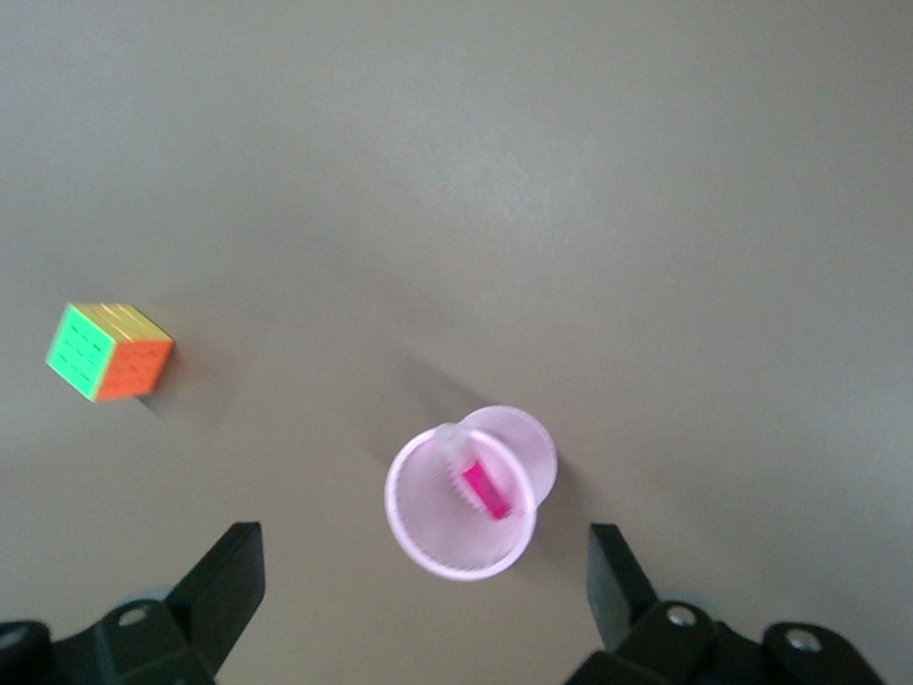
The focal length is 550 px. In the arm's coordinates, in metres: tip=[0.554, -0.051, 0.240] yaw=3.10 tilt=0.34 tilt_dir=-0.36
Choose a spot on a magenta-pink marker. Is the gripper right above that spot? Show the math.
Magenta-pink marker: pixel (451, 438)
Spot straight below the gripper: (557, 439)
Gap right in the image ~ -0.041 m
Gap up in the image ~ 0.014 m
Image right, in the arm's axes = (cos(yaw), sin(yaw)) = (cos(3.10), sin(3.10)) = (-0.999, 0.042)
Image up, in the arm's axes = (-sin(yaw), cos(yaw)) = (-0.042, -0.999)
Move = gap right * image right + gap up * image up = -0.041 * (-0.999, 0.042) + 0.014 * (-0.042, -0.999) = (0.040, -0.016) m
Target = tip + move = (0.554, -0.051) + (0.040, -0.016) = (0.594, -0.067) m
Length of the move = sqrt(0.040**2 + (-0.016)**2) = 0.043 m
Lined up (within 0.02 m)? 0.043 >= 0.02, so no
